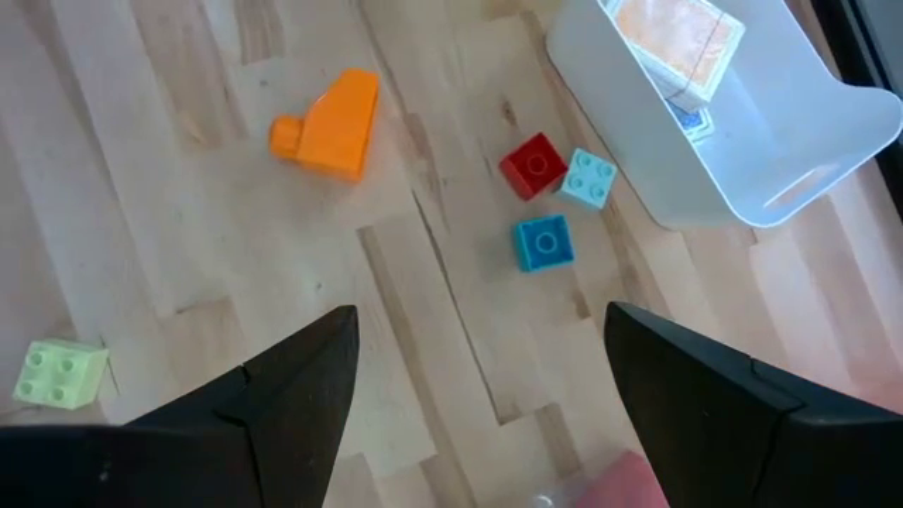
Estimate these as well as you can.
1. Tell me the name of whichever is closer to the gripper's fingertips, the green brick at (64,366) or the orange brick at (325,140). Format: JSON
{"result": "orange brick"}
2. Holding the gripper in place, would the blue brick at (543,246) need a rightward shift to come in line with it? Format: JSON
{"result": false}
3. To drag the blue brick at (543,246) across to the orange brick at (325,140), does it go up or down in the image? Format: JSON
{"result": "up"}
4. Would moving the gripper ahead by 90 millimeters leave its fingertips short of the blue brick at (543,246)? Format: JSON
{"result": true}
